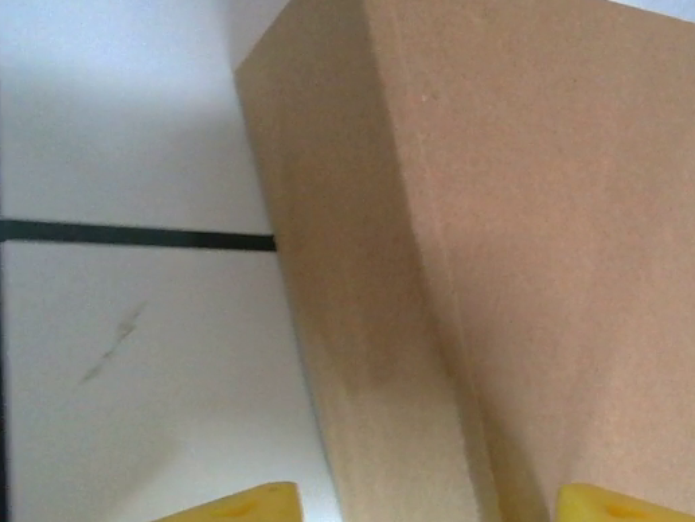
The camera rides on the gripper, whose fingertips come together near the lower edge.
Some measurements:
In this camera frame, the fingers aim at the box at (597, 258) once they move up.
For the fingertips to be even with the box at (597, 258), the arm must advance 4 cm.
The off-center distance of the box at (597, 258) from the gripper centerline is 4 cm to the right.
